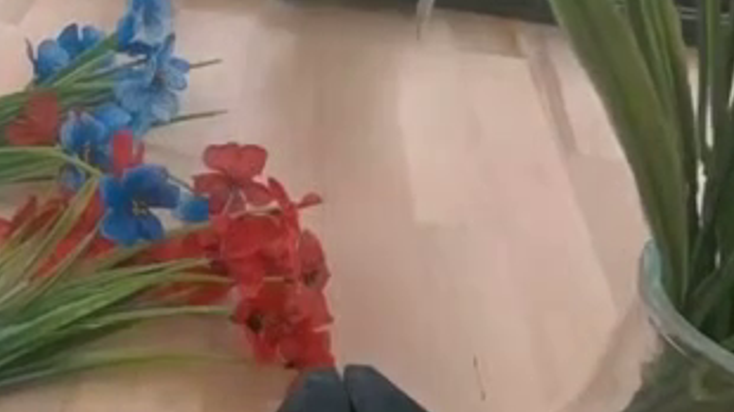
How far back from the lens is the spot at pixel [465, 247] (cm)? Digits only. 38.5
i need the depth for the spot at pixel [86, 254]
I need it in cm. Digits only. 28.7
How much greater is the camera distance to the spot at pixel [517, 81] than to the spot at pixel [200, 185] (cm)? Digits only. 20.4
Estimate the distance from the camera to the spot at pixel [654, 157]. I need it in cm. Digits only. 14.3
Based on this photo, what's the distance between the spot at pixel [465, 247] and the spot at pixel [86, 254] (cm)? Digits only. 18.4
